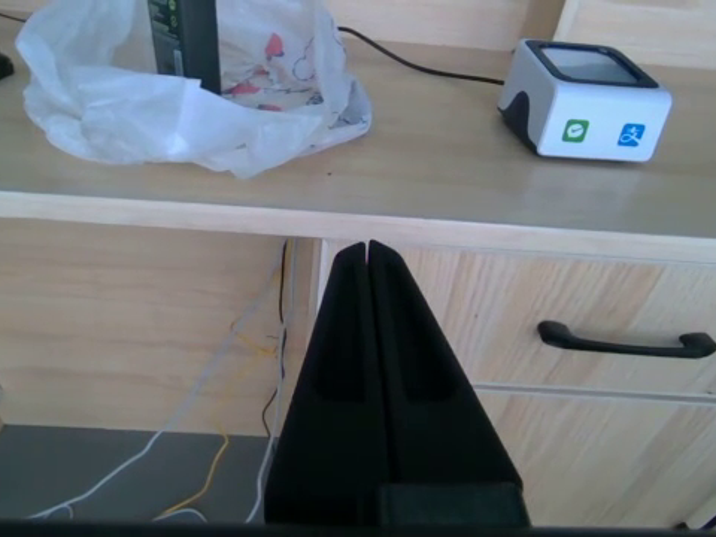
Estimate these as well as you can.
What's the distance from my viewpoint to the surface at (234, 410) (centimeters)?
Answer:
114.9 centimeters.
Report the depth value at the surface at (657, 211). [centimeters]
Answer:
32.9 centimeters.
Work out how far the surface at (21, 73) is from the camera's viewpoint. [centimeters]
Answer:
44.7 centimeters.
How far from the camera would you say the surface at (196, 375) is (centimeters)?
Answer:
107.6 centimeters.
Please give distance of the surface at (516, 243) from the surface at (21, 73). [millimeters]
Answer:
478 millimeters.
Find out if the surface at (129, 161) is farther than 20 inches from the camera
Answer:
Nope.
